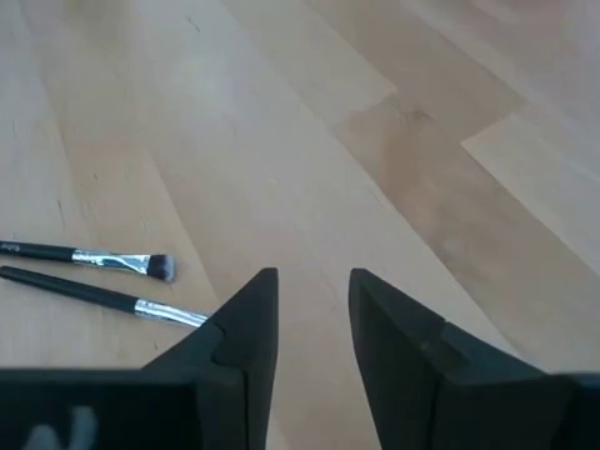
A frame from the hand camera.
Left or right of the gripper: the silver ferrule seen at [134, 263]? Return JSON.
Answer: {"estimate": "left"}
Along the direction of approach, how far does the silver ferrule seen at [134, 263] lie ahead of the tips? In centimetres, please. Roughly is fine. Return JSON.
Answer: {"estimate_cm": 8}
